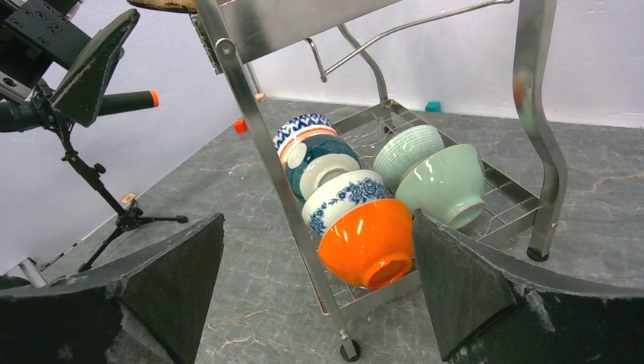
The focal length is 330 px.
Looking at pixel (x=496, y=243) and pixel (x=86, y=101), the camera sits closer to pixel (x=86, y=101).
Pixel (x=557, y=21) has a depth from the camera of 518 mm.
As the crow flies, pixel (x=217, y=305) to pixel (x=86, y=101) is 362 mm.
